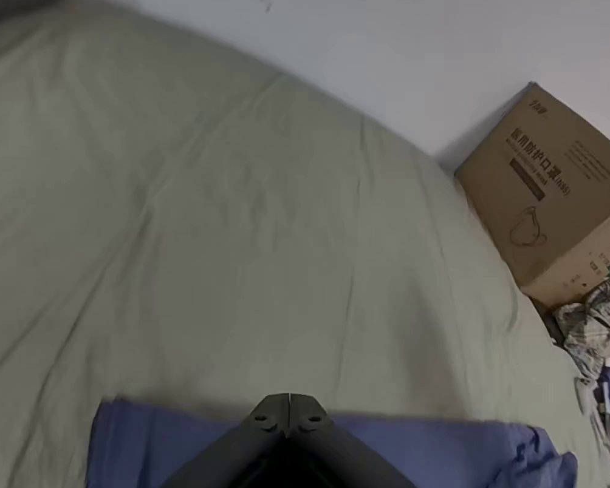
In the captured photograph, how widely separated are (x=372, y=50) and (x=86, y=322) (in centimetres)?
108.1

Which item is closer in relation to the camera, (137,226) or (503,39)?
(137,226)

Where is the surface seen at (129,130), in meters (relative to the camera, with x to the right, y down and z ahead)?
(-0.206, -0.135, 0.359)

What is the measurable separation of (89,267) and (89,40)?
444 mm

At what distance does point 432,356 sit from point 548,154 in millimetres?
903

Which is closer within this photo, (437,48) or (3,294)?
(3,294)

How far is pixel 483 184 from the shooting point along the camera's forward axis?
114.0 centimetres

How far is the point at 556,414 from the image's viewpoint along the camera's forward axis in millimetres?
492

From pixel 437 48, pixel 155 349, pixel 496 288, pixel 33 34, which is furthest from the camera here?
pixel 437 48

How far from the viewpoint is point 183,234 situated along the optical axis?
318 mm

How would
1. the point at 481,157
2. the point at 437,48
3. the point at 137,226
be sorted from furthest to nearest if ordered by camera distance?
the point at 481,157, the point at 437,48, the point at 137,226

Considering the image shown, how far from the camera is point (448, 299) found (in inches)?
19.21

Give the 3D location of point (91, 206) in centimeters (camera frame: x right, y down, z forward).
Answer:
(-19.8, -3.6, 28.0)

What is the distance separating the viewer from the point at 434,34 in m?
0.915

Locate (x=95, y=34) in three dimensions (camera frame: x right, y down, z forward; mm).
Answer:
(-359, -366, 451)

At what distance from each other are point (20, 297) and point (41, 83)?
12.04 inches

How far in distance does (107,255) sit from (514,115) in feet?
4.385

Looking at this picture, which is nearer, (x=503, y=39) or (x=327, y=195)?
(x=327, y=195)

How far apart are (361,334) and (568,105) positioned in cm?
134.6

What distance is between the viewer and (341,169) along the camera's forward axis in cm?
54.7

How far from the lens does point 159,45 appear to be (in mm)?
523

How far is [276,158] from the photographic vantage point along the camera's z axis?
469 millimetres

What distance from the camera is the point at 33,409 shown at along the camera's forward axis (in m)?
0.166
